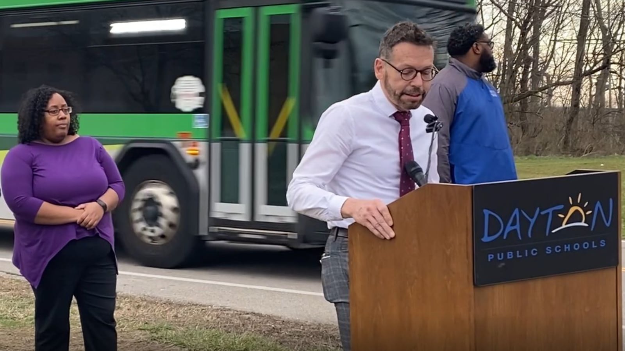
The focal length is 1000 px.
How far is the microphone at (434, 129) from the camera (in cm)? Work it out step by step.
Edge pixels: (426, 114), (428, 180)
Physical size across the line of sight ≈ 24.5 cm
Size in the image = √((428 - 426)² + (180 - 114)²) = 66 px
Depth = focal length × physical size / size in the image = 1000 × 24.5 / 66 = 371.2 cm
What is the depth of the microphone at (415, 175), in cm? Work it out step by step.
Edge pixels: (407, 161), (424, 184)
Physical size across the line of sight ≈ 10.2 cm
Size in the image = √((424 - 407)² + (184 - 161)²) = 29 px
Depth = focal length × physical size / size in the image = 1000 × 10.2 / 29 = 351.7 cm
